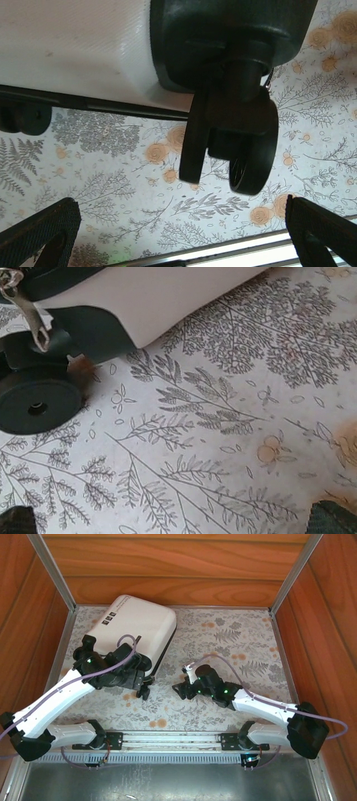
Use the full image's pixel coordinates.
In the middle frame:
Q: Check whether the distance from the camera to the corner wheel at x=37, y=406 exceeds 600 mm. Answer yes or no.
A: No
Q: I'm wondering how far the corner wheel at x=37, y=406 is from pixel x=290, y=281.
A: Around 18.9 cm
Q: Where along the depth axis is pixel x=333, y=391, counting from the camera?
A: Around 21.2 cm
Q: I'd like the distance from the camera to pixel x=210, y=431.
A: Around 22.3 cm
